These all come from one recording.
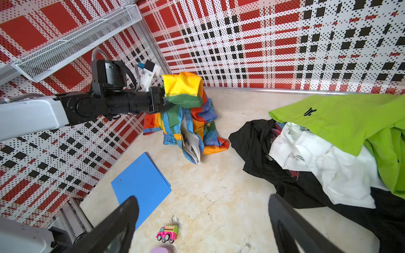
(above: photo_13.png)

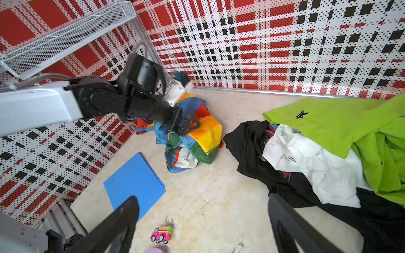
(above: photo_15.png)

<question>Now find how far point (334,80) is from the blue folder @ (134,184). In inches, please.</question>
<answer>About 31.4 inches</answer>
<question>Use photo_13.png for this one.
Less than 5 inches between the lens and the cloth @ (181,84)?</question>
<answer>No</answer>
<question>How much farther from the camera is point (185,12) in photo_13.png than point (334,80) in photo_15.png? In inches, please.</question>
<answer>3.0 inches</answer>
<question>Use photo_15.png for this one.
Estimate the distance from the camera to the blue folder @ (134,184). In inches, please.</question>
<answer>About 20.1 inches</answer>
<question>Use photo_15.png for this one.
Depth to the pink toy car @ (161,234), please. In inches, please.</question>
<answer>About 14.2 inches</answer>
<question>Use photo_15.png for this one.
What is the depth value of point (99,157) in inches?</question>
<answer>About 26.6 inches</answer>
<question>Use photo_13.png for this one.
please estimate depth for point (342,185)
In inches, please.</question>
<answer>About 10.8 inches</answer>
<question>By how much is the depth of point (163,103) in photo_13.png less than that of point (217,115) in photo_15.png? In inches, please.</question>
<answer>7.5 inches</answer>
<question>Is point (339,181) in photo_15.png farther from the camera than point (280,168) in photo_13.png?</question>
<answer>No</answer>
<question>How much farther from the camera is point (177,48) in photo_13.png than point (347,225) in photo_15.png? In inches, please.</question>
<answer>17.7 inches</answer>
